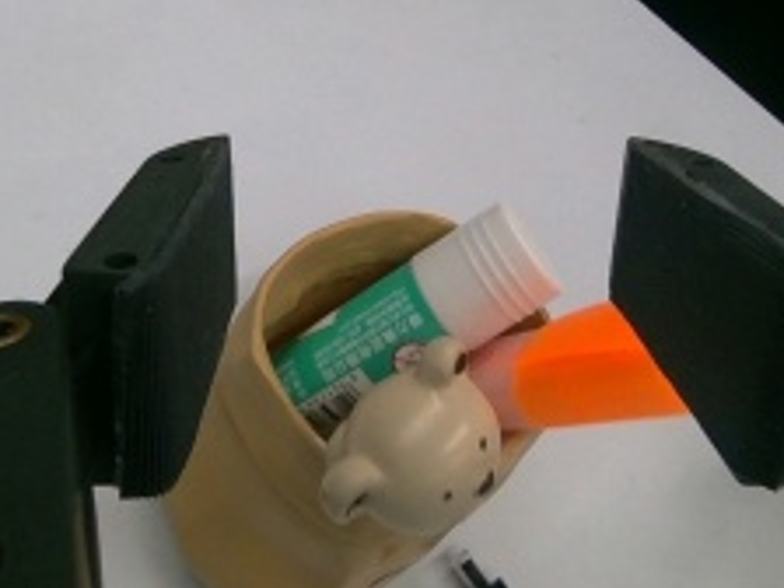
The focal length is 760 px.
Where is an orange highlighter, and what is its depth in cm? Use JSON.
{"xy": [561, 372], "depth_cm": 14.7}
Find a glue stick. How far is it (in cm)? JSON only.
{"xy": [474, 285], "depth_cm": 16.6}
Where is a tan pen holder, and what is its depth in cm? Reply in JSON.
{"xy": [267, 551], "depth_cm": 16.4}
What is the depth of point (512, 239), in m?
0.165
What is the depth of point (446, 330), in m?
0.168
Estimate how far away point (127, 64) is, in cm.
30.3
